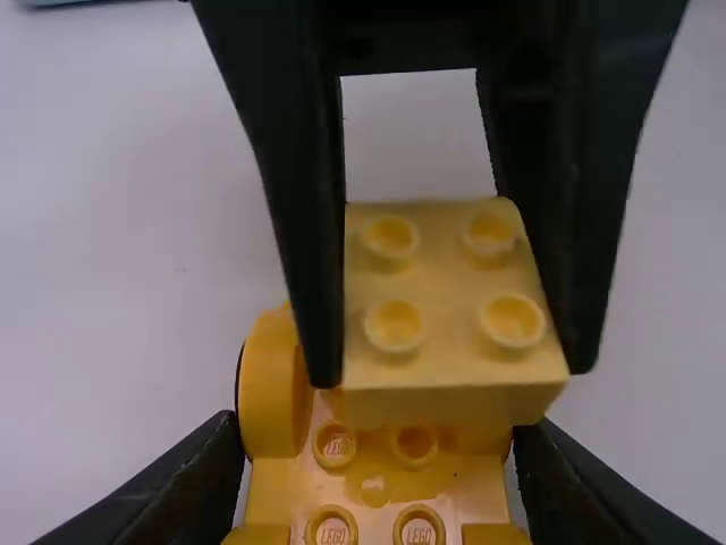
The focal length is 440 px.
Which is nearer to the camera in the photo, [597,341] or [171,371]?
[597,341]

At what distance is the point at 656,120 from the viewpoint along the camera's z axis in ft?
0.653

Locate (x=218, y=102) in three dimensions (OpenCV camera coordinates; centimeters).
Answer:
(-8.3, -9.4, 23.7)

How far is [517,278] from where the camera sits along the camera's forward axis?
7.4 centimetres

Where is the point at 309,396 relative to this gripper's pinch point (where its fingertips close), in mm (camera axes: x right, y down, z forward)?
(-14, -9, 1)

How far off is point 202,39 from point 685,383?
326 mm

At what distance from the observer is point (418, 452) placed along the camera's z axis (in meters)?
0.090

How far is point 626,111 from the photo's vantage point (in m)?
0.057

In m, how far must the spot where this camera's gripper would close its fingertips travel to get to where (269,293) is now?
0.072

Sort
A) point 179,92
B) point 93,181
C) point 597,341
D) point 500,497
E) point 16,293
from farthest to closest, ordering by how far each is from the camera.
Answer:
point 179,92 → point 93,181 → point 16,293 → point 500,497 → point 597,341

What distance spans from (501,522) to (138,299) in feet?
0.434

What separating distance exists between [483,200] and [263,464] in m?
0.068

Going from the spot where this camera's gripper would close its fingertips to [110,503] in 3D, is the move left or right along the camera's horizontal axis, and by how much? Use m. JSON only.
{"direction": "left", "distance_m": 0.035}

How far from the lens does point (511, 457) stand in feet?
0.356

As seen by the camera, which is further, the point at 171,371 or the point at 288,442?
the point at 171,371

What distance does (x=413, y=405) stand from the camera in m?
0.070

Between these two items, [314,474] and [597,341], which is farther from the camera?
[314,474]

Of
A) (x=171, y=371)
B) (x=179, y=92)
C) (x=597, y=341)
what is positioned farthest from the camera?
(x=179, y=92)

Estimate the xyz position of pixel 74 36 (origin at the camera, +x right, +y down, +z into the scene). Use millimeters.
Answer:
(-213, -171, 313)

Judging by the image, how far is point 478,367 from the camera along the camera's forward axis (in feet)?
0.218

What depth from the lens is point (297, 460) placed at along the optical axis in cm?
9.0

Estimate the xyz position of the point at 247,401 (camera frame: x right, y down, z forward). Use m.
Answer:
(-0.025, 0.025, 0.089)

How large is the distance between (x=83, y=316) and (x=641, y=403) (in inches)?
6.88

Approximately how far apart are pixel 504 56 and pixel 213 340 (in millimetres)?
113

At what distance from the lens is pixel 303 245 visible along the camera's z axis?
0.201 feet

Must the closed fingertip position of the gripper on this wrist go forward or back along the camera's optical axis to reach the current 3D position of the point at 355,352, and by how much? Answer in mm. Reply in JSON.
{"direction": "back", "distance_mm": 27}

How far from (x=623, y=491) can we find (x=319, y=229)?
0.056 m
